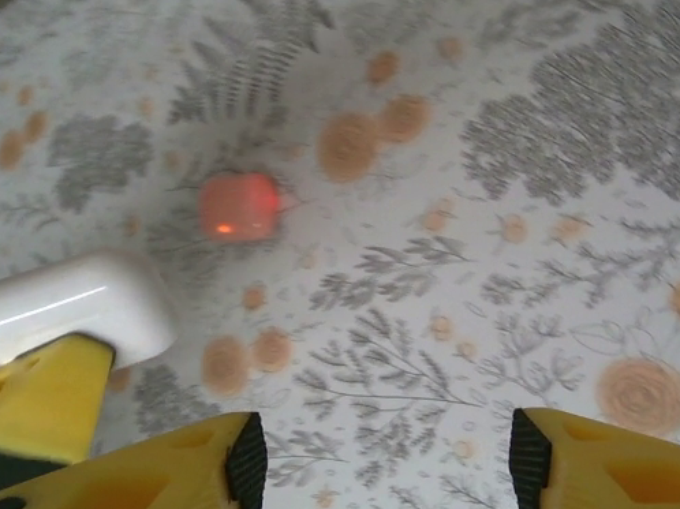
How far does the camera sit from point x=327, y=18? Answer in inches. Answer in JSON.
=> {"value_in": 14.2}
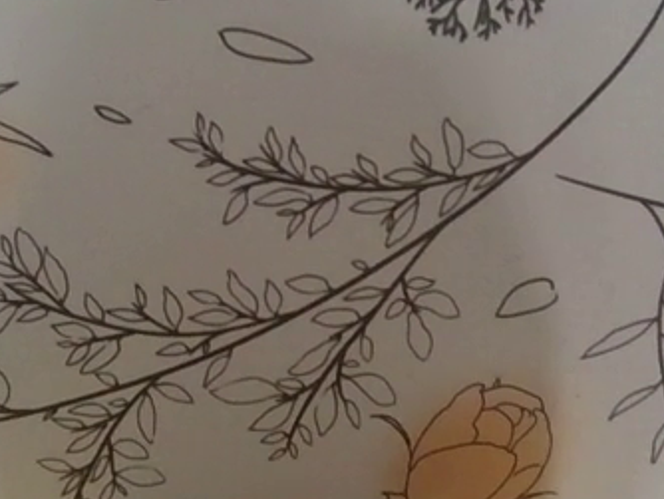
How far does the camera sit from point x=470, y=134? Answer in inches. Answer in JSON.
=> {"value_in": 3.2}
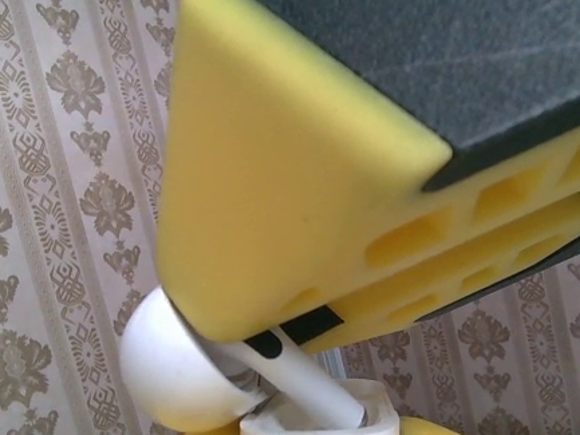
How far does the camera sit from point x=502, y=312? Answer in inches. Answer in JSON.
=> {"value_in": 25.3}
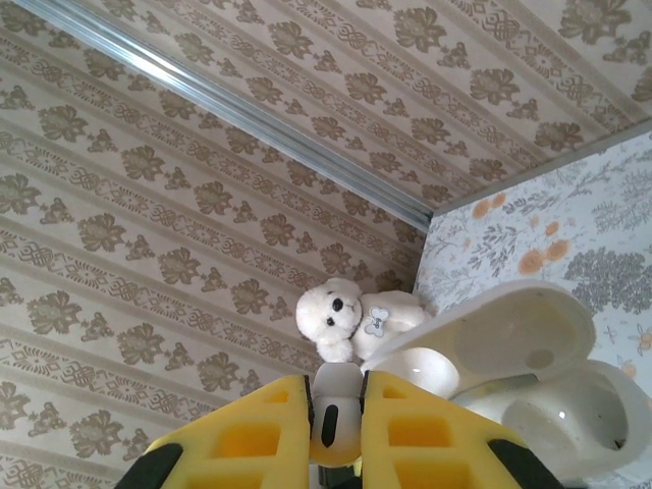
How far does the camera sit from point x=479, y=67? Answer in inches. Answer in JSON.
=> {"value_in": 21.2}
